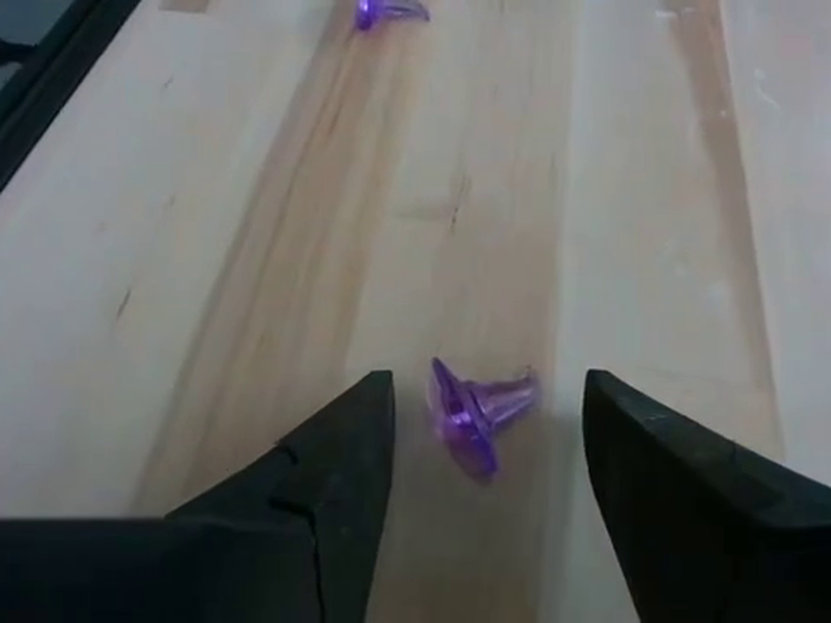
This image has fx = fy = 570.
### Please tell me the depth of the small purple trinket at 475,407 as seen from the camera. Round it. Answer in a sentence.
As far as I can tell, the small purple trinket at 475,407 is 11 cm from the camera.

